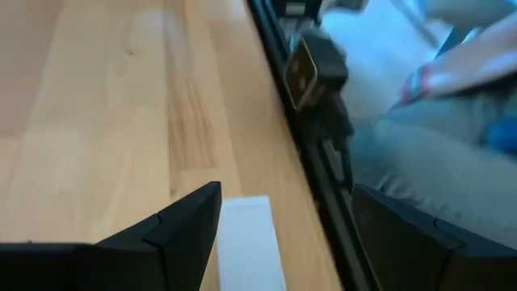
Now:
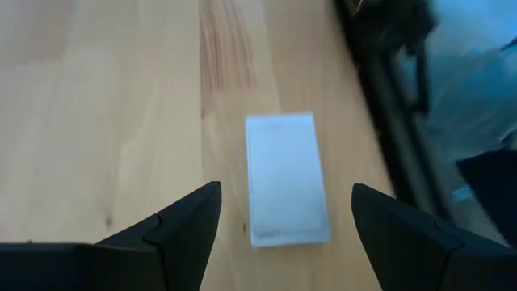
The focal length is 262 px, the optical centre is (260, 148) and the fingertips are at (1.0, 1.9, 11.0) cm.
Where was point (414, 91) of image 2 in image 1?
[341, 172]
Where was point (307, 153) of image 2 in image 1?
[266, 233]
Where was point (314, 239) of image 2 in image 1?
out of view
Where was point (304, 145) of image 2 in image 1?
[263, 226]
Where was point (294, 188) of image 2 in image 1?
[258, 267]
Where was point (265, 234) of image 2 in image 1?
out of view
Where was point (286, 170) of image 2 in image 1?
[250, 251]
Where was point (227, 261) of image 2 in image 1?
out of view
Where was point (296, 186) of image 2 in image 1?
[259, 264]
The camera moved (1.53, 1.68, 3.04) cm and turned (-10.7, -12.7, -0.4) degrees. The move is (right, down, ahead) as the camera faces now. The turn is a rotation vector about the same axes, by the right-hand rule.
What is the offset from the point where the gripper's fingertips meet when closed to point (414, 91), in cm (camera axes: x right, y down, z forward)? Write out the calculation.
Same point in image 1: (341, 172)
Lens distortion: small
Without the rotation = (341, 172) rotated by (10.7, 12.7, 0.4) degrees = (411, 124)
Shift in y = 124 - 91 = 33 px
Pixels from centre = 124 - 148 = -24 px
Depth = (focal length * move down - pixels from centre * move ahead) / shift = (262 * 1.68 - (-24) * 3.04) / 33 = (440.16 - (-72.96)) / 33 = 513.12 / 33 = 15.5 cm
Right of the camera = (x - centre x) * depth / focal length = (414 - 260) * 15.5 / 262 = 9.1 cm
Down from the camera = (y - centre y) * depth / focal length = (91 - 148) * 15.5 / 262 = -3.4 cm
From the fingertips = (right, down, depth) - fingertips = (9.1, -3.4, 15.5) - (1.0, 1.9, 11.0) = (8.1, -5.3, 4.5) cm
Between the fingers? no
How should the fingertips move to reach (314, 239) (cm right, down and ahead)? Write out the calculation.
Same point in image 1: out of view, so can't triangulate
Depth by eye ≈ 10.8 cm
Right of the camera = (x - centre x) * depth / focal length = (314 - 260) * 10.8 / 262 = 2.2 cm
Down from the camera = (y - centre y) * depth / focal length = (239 - 148) * 10.8 / 262 = 3.8 cm
From the fingertips = (right, down, depth) - fingertips = (2.2, 3.8, 10.8) - (1.0, 1.9, 11.0) = (1.2, 1.9, -0.2) cm
Between the fingers? maybe
